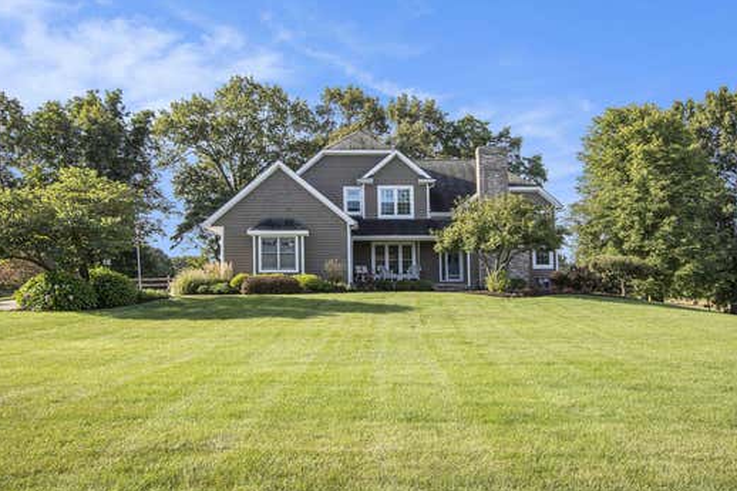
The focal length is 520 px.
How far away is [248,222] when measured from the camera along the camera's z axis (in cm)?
2492

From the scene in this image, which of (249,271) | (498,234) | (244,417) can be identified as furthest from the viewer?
(249,271)

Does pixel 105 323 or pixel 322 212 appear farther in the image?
pixel 322 212

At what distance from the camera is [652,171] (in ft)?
91.5

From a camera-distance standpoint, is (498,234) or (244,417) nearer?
(244,417)

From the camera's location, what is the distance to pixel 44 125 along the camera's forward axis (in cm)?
3515

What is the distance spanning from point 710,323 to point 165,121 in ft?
116

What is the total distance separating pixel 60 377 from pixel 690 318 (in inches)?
630

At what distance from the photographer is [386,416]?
5133 mm

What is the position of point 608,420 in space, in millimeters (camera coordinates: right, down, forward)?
(2296, 1674, 4922)

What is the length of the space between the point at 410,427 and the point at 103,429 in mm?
2793

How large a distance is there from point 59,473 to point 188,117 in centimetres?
3739

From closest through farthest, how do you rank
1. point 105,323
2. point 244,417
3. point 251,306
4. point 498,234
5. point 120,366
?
1. point 244,417
2. point 120,366
3. point 105,323
4. point 251,306
5. point 498,234

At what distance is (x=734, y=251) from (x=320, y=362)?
95.5 ft

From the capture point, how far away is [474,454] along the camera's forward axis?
4161mm

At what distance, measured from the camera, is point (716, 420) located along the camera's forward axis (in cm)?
492

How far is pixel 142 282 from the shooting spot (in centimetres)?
3242

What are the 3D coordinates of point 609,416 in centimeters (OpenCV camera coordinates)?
(237, 168, 505)

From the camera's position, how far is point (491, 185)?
87.6 feet

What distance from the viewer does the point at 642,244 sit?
27592 mm

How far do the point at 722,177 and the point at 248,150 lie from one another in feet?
109

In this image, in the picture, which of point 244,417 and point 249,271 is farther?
point 249,271

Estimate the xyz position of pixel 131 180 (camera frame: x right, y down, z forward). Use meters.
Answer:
(-17.50, -4.86, 39.33)
